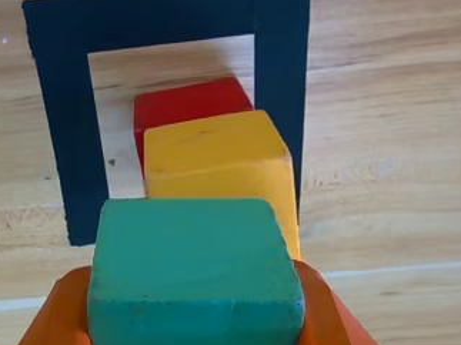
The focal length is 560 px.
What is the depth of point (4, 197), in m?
0.242
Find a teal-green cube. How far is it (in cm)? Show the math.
Location: (194, 294)
Edge pixels: (89, 315), (303, 315)
Span in the image = 303 - 89 = 214 px
Actual span ≈ 4.1 cm
Depth = focal length * actual span / span in the image = 560 * 4.1 / 214 = 10.7 cm
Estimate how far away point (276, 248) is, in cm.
11.8
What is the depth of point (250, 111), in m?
0.176
